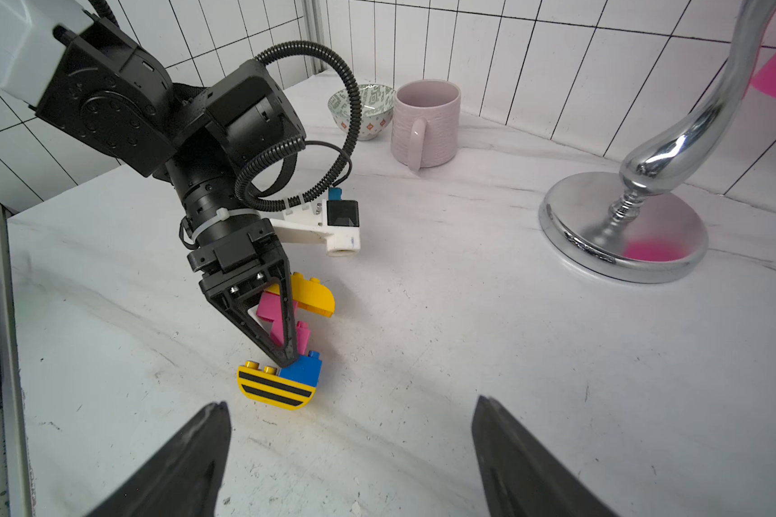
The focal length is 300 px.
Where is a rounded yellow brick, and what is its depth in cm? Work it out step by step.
Pixel: (311, 298)
Endpoints: (307, 309), (317, 278)
Size in the image = sqrt((317 - 307)^2 + (309 - 278)^2) = 33 px
Physical size ≈ 2.7 cm
Distance = focal length * physical size / size in the image = 300 * 2.7 / 33 = 24.5 cm
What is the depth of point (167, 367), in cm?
29.8
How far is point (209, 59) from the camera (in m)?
0.645
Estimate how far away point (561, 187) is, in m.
0.374
